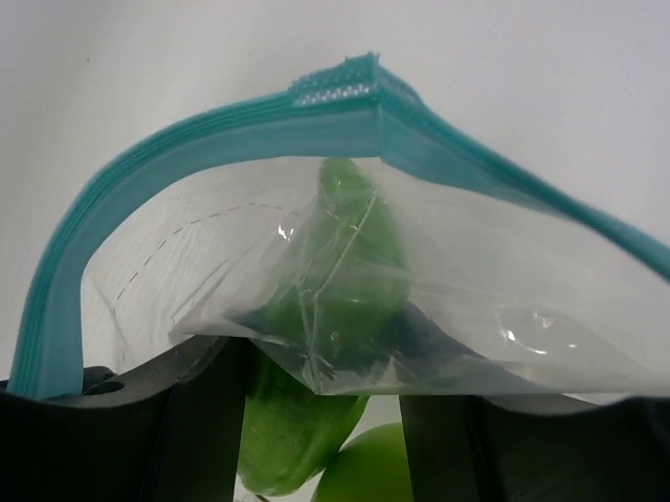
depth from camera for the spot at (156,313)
About 9.7 inches

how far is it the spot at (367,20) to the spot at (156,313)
About 8.8 inches

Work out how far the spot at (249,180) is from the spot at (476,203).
About 5.5 inches

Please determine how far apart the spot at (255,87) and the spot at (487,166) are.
About 6.0 inches

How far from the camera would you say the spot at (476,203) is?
About 10.0 inches

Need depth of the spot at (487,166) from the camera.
About 9.8 inches

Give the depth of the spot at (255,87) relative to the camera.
About 10.1 inches

